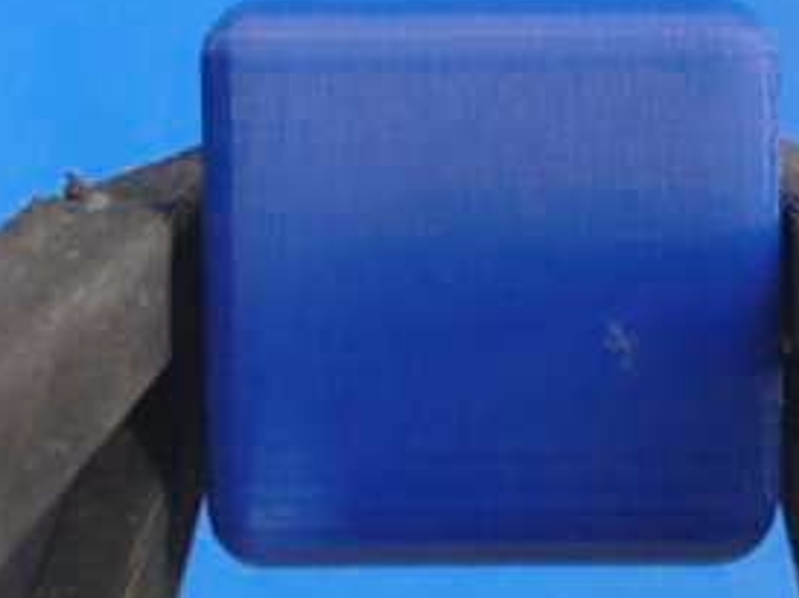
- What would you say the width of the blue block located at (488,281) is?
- Best guess: 4.2 cm.
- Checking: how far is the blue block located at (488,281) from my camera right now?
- Roughly 13.7 cm from the viewpoint.
